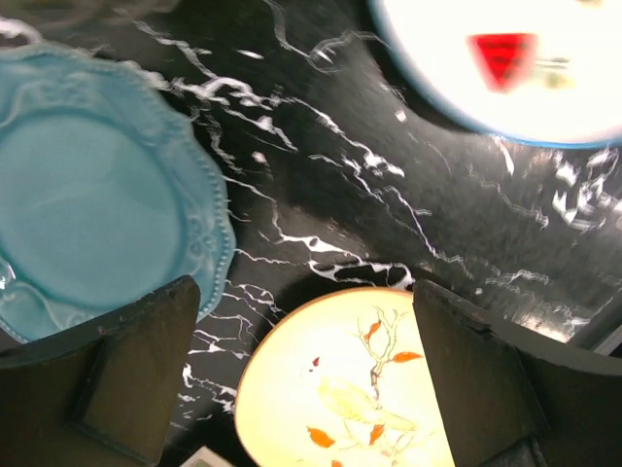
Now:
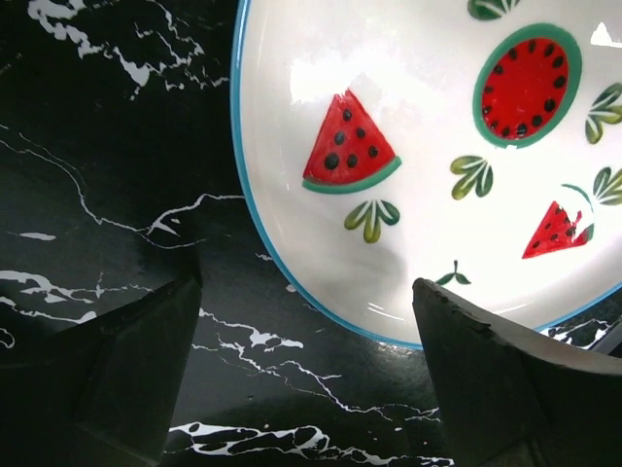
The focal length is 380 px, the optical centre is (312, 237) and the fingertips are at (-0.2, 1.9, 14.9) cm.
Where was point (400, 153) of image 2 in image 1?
out of view
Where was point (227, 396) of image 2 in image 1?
[340, 213]
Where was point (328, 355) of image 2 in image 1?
[422, 188]
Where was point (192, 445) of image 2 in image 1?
[309, 260]
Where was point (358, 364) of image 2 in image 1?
[446, 203]
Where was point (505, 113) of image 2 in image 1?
out of view
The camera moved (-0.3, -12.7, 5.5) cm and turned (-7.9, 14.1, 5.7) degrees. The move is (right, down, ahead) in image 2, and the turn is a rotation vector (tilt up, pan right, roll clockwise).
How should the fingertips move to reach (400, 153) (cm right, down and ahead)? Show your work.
Match in image 1: out of view, so can't triangulate
Estimated depth ≈ 13.6 cm
Right of the camera = (x - centre x) * depth / focal length = (400 - 312) * 13.6 / 380 = 3.1 cm
Down from the camera = (y - centre y) * depth / focal length = (153 - 237) * 13.6 / 380 = -3.0 cm
Offset = (right, down, depth) - fingertips = (3.1, -3.0, 13.6) - (-0.2, 1.9, 14.9) = (3.3, -4.9, -1.3) cm
Is that point where the fingertips would close? no
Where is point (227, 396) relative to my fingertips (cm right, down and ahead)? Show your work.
Match in image 1: (340, 213)
Lens distortion: small
Without the rotation = (340, 213) rotated by (7.9, -14.1, -5.7) degrees = (240, 161)
Disparity in y = 161 - 396 = -235 px
Pixels from centre = 161 - 237 = -76 px
Depth = (focal length * move down - pixels from centre * move ahead) / disparity = (380 * (-12.7) - (-76) * 5.5) / (-235) = (-4826 - (-418)) / (-235) = -4408 / (-235) = 18.8 cm
Right of the camera = (x - centre x) * depth / focal length = (227 - 312) * 18.8 / 380 = -4.2 cm
Down from the camera = (y - centre y) * depth / focal length = (396 - 237) * 18.8 / 380 = 7.9 cm
Offset = (right, down, depth) - fingertips = (-4.2, 7.9, 18.8) - (-0.2, 1.9, 14.9) = (-4.0, 6.0, 3.9) cm
Is that point where the fingertips would close? no
